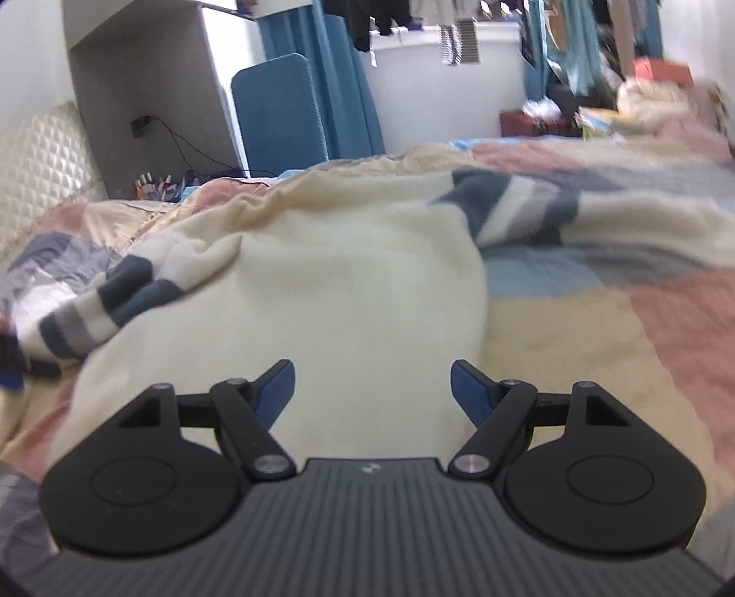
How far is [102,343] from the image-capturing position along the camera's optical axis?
0.305 m

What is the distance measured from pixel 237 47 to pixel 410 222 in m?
1.640

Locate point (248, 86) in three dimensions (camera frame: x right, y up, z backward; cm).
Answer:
(-53.3, 84.9, -121.0)

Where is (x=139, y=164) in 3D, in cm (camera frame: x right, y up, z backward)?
(-106.1, 54.6, -121.3)

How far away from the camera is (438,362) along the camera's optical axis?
23.5 centimetres

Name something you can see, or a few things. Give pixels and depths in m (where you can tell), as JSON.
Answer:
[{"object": "padded cream headboard", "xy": [41, 166]}, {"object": "blue curtain", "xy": [340, 77], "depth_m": 1.828}]

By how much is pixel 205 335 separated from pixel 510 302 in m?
0.298

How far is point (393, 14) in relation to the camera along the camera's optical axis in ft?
3.517

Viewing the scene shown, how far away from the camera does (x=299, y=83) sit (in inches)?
47.46

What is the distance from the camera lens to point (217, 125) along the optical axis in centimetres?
126.1

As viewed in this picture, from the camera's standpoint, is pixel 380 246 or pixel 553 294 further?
pixel 380 246

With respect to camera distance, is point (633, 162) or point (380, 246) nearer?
point (380, 246)

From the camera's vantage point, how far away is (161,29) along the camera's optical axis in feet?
3.119

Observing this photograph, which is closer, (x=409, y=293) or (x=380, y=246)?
(x=409, y=293)

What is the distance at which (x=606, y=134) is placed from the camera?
45.61 inches

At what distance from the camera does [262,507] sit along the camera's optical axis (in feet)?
0.144

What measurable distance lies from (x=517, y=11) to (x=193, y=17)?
143.3cm

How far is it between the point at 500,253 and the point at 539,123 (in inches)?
66.00
